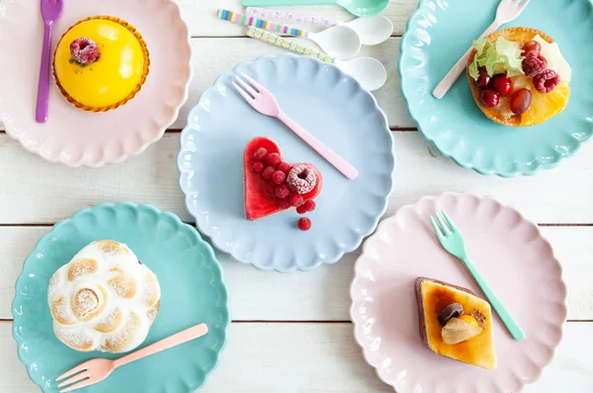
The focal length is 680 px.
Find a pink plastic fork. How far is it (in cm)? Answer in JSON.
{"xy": [276, 112], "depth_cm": 64.2}
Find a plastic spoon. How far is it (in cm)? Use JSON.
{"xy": [360, 25], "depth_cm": 66.5}
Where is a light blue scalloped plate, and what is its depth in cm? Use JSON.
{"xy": [324, 122], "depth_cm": 65.0}
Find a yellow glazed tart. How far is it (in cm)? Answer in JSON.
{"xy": [100, 63], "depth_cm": 60.5}
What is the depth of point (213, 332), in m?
0.616
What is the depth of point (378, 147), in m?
0.644
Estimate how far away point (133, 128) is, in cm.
63.5
